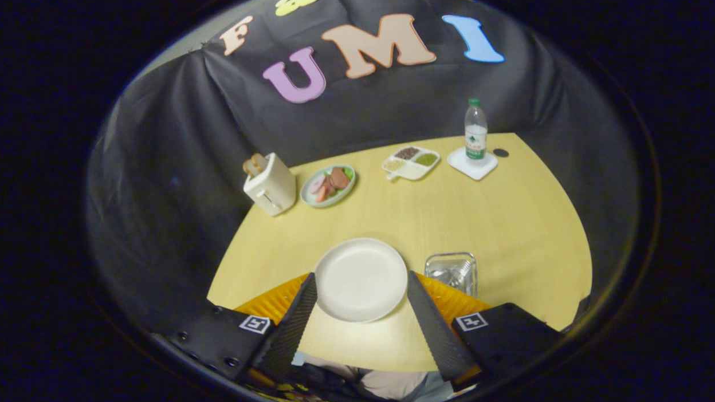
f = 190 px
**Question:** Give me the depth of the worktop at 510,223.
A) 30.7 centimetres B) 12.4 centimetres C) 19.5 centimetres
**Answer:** A)

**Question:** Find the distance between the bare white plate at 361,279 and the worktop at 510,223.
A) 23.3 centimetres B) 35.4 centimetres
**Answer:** B)

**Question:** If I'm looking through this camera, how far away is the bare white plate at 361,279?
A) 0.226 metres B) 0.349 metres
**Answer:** B)

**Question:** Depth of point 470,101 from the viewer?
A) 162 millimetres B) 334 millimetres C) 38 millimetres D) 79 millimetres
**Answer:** B)

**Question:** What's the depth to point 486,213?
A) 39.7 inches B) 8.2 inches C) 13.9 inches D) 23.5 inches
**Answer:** C)

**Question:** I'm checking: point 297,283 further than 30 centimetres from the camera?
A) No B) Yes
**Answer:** A)

